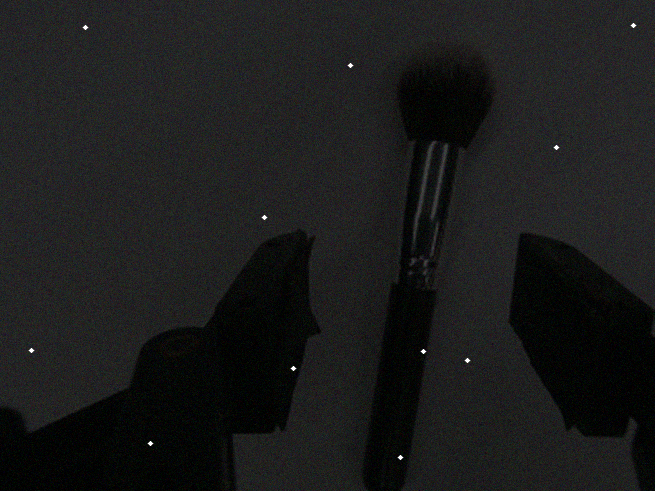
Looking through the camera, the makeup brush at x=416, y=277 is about 153 millimeters away.
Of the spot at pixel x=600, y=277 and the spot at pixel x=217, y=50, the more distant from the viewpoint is the spot at pixel x=217, y=50.
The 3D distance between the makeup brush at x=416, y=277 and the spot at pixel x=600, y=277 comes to 79 millimeters.
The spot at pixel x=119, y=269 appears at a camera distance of 188 millimeters.
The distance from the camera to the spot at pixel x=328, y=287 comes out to 174 millimeters.
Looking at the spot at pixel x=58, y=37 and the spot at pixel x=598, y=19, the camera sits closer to the spot at pixel x=598, y=19.
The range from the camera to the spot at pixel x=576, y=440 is 160 millimeters.
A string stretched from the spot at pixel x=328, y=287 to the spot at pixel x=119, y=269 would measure 86 millimeters.
